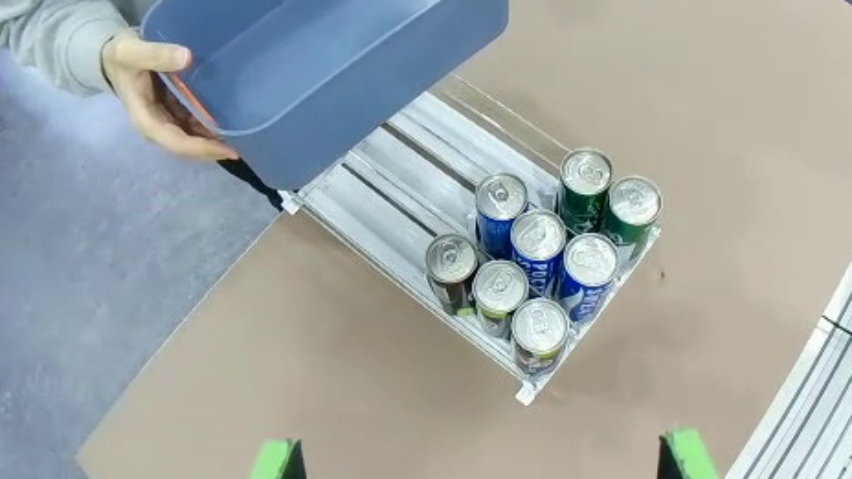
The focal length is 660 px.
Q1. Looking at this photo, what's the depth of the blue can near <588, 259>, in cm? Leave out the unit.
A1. 59.6

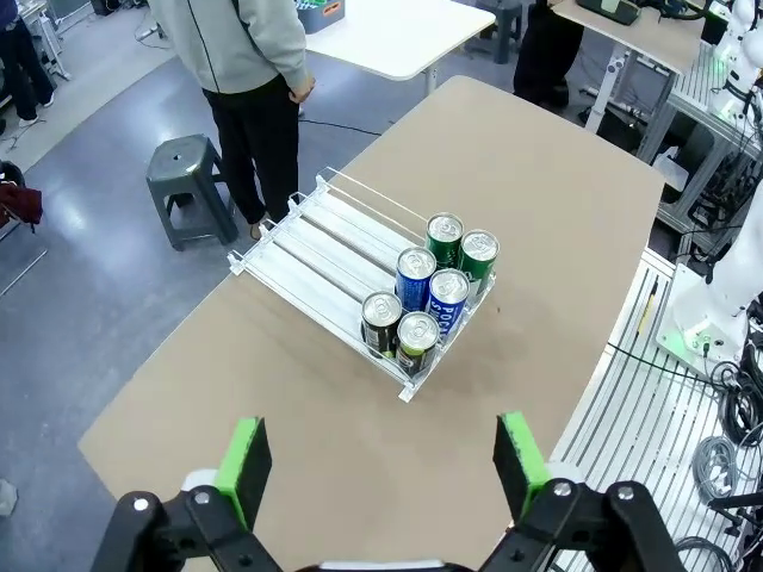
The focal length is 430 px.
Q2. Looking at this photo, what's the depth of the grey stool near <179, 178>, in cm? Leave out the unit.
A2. 151.8

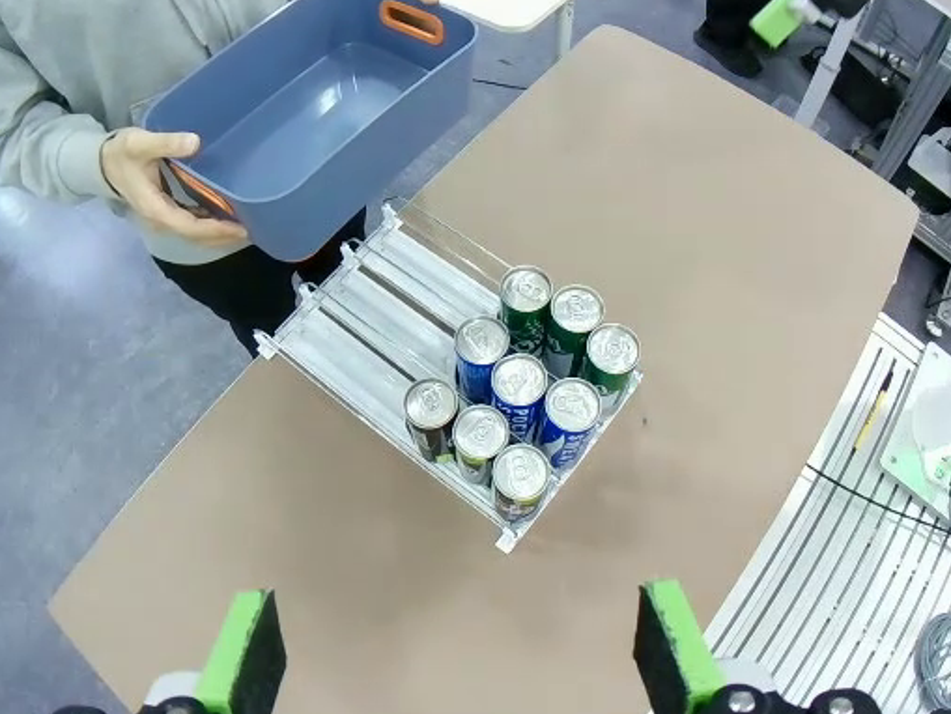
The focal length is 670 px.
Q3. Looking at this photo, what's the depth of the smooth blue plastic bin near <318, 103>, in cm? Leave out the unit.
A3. 65.6

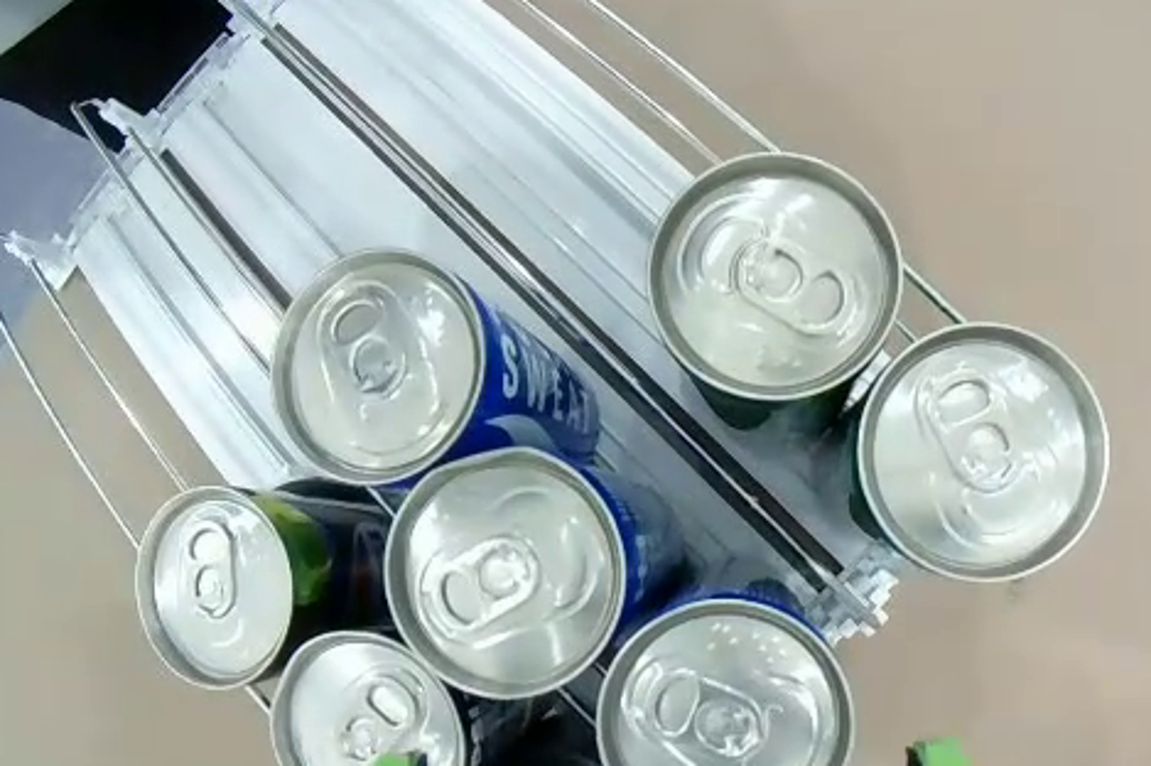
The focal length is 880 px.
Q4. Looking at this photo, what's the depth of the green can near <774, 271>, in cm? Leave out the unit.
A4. 17.5

